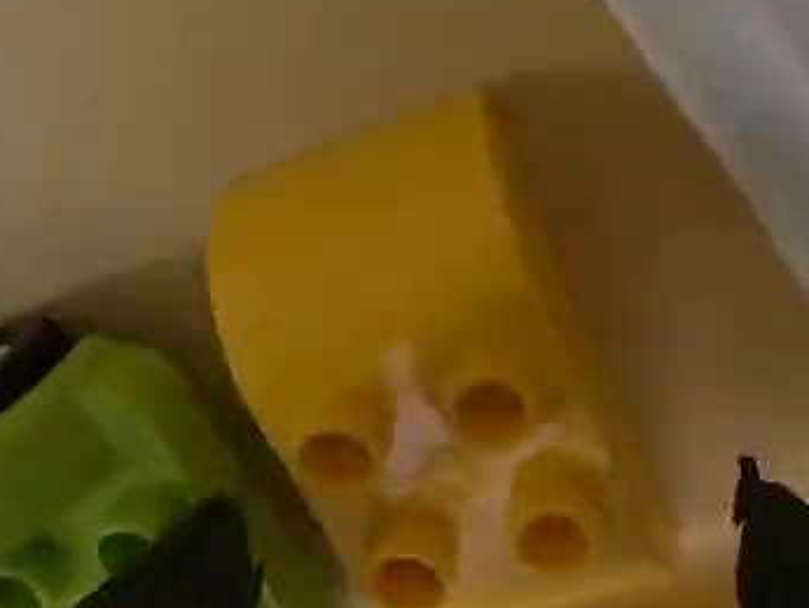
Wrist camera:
vertical gripper-frame offset to the studded block located at [426, 365]? (in m) Count down as positive. Answer: -0.019
How much left-right adjustment before the fingers are lined up with the studded block located at [426, 365]? (in m) Count right as positive. Answer: -0.007
